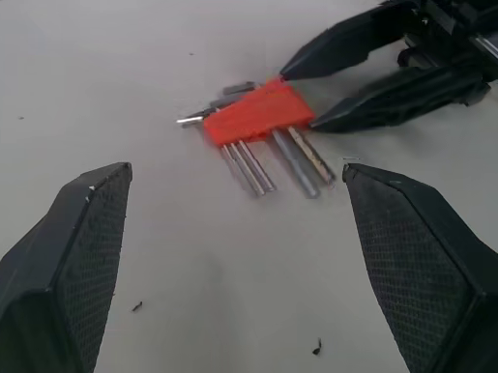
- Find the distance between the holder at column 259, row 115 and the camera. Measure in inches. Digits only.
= 7.0
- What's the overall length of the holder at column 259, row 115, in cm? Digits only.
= 5.0
